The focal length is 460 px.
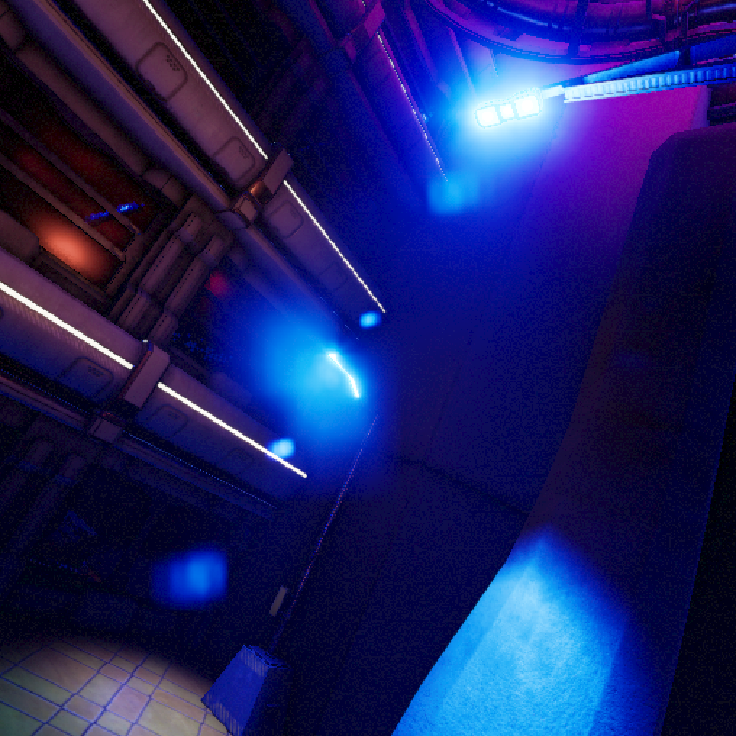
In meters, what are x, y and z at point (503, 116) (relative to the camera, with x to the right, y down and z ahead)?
(1.56, -2.93, 5.62)

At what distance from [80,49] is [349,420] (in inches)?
324

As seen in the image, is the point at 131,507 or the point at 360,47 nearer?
the point at 131,507

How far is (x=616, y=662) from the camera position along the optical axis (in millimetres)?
3761

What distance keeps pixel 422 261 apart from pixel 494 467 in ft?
19.2

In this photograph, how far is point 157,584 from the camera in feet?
30.5

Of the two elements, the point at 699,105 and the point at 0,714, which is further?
the point at 699,105

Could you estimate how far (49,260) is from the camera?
22.9 feet

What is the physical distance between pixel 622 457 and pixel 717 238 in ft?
11.0

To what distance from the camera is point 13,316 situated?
229 inches

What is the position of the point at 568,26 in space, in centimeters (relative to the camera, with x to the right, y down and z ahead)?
(441, -759, 1086)

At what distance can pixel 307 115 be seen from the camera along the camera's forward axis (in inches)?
421

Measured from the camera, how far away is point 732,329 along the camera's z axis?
238 inches

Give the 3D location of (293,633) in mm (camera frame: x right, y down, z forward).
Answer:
(-1466, 5137, 8771)

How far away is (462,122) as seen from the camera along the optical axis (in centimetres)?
1524

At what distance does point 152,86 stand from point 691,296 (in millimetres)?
8426

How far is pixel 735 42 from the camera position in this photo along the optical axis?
172 inches

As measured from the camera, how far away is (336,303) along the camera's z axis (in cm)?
1130

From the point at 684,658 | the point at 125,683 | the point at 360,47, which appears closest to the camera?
the point at 125,683

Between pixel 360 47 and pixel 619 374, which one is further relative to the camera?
pixel 360 47

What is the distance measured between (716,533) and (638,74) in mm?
7169

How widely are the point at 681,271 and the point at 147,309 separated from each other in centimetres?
823

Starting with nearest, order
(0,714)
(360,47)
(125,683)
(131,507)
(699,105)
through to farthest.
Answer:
(0,714), (125,683), (131,507), (360,47), (699,105)
